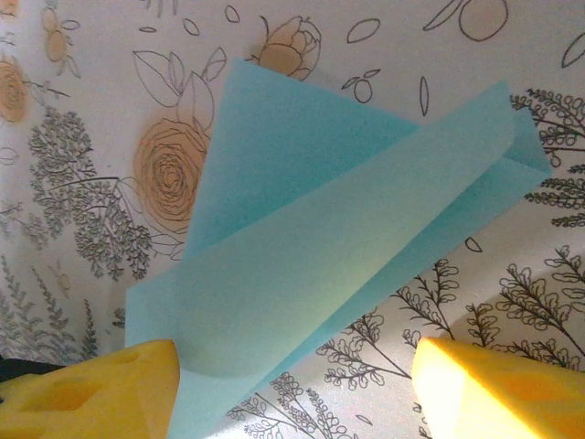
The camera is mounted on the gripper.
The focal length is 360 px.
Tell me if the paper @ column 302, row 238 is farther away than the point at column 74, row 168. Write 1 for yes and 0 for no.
0
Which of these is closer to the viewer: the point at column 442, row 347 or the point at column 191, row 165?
point at column 442, row 347
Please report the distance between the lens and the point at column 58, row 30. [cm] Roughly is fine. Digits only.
14
